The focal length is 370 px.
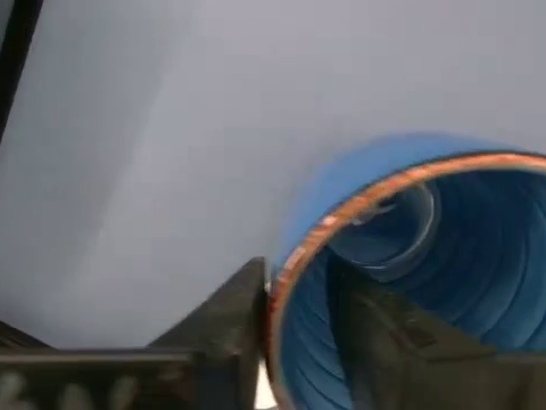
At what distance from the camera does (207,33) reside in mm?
166

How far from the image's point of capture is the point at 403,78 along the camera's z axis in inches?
6.74

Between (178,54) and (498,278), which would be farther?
(178,54)

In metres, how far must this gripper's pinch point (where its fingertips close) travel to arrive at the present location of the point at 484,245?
0.069

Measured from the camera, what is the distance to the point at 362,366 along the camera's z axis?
0.258 feet

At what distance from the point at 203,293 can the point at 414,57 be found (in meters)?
0.165

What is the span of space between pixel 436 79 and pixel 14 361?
0.184 metres

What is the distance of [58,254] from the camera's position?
0.211 m

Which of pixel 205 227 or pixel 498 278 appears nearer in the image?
pixel 498 278

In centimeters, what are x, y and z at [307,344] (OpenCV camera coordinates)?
(0.9, 3.8, 10.1)

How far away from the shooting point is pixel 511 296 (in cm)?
11.3

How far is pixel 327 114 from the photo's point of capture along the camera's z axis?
17.9 cm

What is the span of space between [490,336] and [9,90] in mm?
231

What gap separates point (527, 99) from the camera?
0.172 meters

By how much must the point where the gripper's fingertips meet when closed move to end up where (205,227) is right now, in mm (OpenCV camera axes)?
(-44, -8, 91)

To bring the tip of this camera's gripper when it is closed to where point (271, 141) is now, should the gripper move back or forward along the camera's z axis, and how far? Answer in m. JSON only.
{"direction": "forward", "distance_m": 0.075}

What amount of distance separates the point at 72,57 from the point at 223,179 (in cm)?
9.3

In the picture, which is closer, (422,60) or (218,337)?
(218,337)

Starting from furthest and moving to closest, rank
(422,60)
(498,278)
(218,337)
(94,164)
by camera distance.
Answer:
(94,164), (422,60), (498,278), (218,337)

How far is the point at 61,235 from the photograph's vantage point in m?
0.207

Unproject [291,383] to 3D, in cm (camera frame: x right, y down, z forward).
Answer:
(0.4, 4.3, 8.7)

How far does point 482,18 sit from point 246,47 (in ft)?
0.341

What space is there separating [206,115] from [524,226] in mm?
139

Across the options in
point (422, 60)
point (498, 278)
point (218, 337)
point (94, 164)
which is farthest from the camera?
point (94, 164)

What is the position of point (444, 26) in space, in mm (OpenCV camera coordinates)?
(75, -78, 164)

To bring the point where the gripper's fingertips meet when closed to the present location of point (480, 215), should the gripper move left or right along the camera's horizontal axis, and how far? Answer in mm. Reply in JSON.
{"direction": "right", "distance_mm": 66}

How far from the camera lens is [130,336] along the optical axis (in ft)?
0.748
